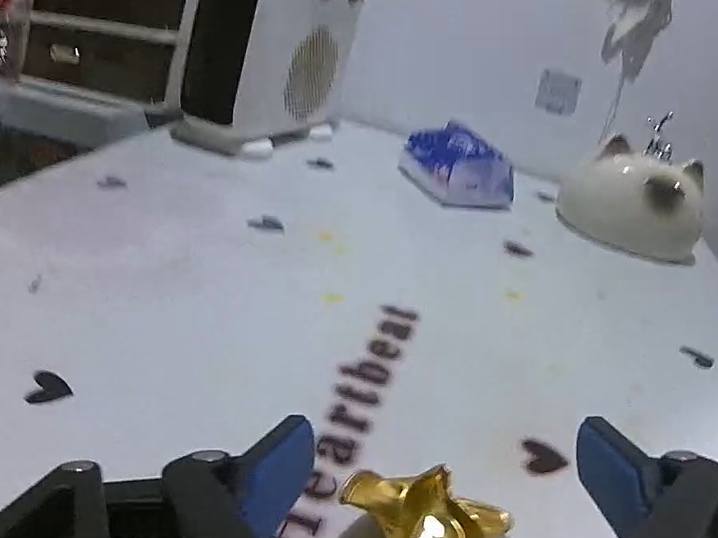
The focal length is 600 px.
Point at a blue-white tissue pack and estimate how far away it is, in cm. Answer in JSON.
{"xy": [458, 167], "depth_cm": 61.2}
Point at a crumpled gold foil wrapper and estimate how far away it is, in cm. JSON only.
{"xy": [428, 522], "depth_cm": 22.9}
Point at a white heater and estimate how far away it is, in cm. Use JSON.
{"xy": [272, 48], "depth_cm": 55.4}
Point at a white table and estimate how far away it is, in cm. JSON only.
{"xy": [167, 313], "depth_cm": 32.4}
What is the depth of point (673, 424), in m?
0.366
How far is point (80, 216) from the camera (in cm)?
39.2
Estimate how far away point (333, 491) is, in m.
0.247
